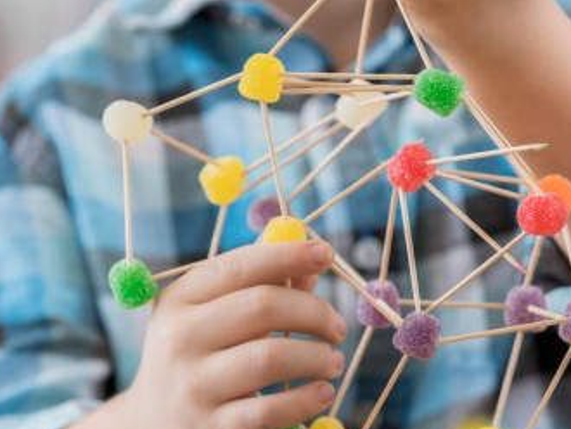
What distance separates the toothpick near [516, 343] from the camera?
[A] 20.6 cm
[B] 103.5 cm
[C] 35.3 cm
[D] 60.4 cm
D
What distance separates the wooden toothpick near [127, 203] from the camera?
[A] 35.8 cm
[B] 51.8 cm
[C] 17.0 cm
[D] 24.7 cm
B
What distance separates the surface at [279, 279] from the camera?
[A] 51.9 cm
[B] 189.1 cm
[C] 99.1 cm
A
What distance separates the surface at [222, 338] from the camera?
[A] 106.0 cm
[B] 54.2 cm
B
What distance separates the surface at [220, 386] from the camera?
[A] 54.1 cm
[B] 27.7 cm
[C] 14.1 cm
A
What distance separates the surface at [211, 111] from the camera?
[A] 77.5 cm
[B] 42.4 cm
A
